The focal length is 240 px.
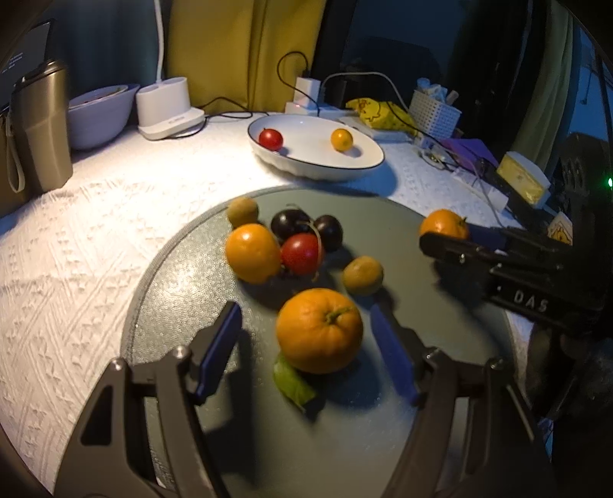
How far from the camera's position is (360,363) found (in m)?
0.123

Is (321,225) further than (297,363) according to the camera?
Yes

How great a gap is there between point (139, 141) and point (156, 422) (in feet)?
1.147

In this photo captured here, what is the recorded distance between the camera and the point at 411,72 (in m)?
0.527

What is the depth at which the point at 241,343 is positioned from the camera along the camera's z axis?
12.0 cm

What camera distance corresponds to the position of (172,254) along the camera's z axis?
0.148 metres

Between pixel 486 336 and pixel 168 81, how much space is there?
53.7 cm

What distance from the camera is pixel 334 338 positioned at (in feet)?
0.314

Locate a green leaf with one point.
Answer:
(293,381)

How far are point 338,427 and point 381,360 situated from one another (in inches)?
1.92

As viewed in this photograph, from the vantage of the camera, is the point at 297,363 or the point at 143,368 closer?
the point at 143,368

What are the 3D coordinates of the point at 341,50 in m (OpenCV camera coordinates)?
(0.083, -0.447, 0.387)

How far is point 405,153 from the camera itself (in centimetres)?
38.3

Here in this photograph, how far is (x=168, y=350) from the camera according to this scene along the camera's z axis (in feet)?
0.346

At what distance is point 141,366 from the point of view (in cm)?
6.5

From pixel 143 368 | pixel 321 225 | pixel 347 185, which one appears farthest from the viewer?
pixel 347 185

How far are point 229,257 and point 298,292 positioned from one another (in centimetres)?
5.0

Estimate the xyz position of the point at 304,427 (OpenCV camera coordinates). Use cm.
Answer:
(0.0, 9.1, 9.4)
